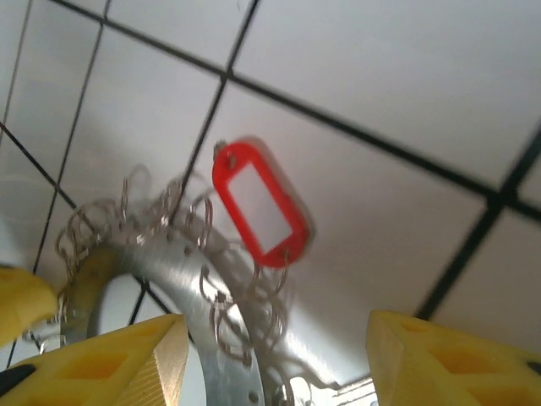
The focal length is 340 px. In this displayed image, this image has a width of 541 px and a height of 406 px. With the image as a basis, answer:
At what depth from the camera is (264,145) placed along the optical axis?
0.387ft

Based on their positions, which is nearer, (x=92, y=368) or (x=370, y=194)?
(x=92, y=368)

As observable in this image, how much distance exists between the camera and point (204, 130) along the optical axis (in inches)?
5.28

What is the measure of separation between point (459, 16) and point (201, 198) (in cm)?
10.2

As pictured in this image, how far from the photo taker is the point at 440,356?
0.231 ft

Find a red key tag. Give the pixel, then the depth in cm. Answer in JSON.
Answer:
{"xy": [258, 212], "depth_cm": 11.9}

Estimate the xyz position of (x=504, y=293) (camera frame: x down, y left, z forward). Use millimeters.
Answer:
(21, -56, 79)

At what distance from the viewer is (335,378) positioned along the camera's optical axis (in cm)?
10.2

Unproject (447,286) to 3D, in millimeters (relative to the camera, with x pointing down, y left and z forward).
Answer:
(21, -46, 86)

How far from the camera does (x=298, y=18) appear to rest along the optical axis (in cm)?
11.1

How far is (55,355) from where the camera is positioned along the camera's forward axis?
69 millimetres

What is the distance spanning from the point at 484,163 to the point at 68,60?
0.221m

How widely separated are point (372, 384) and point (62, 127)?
21.2cm

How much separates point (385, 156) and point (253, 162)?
45mm

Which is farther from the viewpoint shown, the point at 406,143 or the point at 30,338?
the point at 30,338

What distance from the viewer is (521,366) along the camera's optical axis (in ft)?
0.200

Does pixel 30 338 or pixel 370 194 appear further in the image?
pixel 30 338

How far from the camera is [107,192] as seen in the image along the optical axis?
6.77 inches
